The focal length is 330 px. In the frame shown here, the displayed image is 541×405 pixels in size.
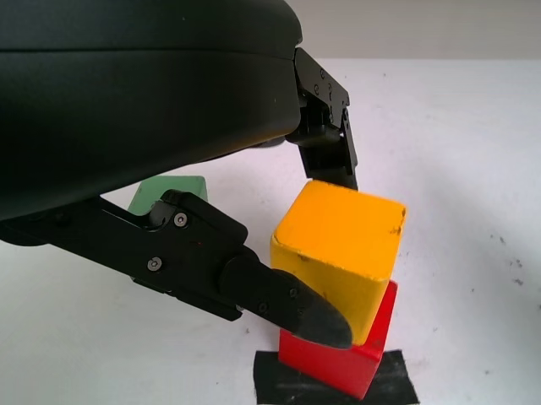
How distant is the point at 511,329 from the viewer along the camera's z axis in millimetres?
213

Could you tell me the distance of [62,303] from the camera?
20.5cm

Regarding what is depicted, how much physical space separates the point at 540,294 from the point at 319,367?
0.579 ft

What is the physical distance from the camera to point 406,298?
22.6cm

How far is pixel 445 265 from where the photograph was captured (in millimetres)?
248

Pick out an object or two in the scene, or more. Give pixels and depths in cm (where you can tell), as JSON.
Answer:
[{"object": "yellow block", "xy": [339, 248]}, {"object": "red block", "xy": [339, 359], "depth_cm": 16.1}, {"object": "green block", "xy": [178, 184]}]

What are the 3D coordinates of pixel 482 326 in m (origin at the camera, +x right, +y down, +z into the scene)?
(0.138, 0.083, 0.213)

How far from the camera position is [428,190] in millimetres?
308

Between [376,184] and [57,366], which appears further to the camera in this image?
[376,184]

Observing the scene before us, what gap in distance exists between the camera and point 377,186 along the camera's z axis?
0.305m

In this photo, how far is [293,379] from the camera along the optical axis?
0.593 ft

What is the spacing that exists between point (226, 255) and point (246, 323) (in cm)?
12.6

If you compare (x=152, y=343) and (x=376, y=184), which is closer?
(x=152, y=343)

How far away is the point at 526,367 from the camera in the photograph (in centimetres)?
19.5

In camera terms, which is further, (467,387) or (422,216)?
(422,216)

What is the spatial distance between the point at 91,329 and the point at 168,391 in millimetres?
61

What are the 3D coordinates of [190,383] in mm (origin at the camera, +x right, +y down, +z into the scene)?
(-42, 98, 174)

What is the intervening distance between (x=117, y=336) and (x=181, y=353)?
40mm
